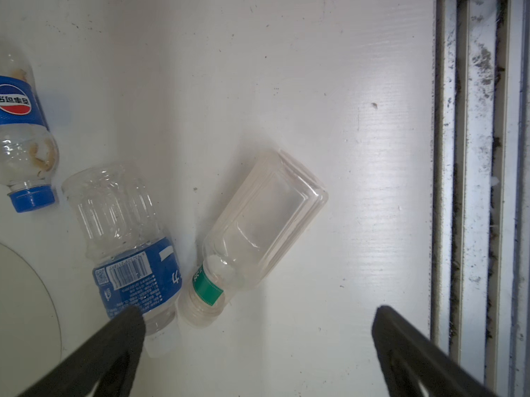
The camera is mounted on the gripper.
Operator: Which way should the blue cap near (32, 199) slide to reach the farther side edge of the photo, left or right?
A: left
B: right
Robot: B: right
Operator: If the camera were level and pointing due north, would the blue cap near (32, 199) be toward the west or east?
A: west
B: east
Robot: A: west
